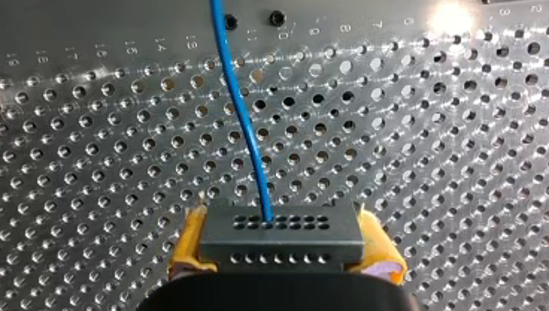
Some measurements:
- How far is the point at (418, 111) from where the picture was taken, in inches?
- 12.0 inches
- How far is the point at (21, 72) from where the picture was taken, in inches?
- 11.9 inches
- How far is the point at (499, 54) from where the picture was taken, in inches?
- 11.7 inches
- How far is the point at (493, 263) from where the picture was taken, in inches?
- 13.3 inches
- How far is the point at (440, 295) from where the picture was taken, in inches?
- 13.7 inches
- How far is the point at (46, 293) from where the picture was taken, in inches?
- 13.8 inches
